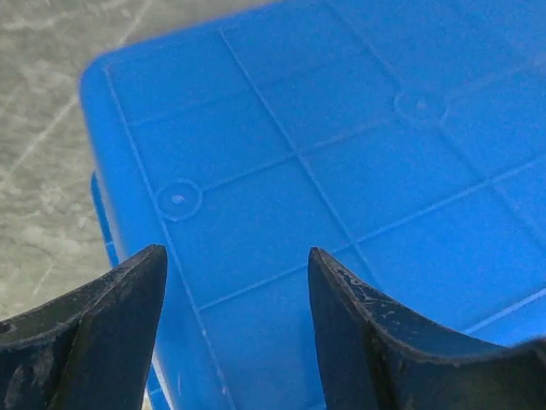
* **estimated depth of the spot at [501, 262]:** 16 cm
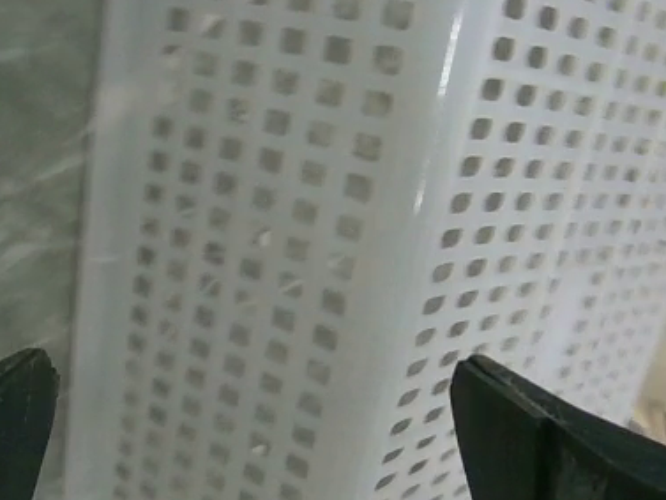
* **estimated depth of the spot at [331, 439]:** 20 cm
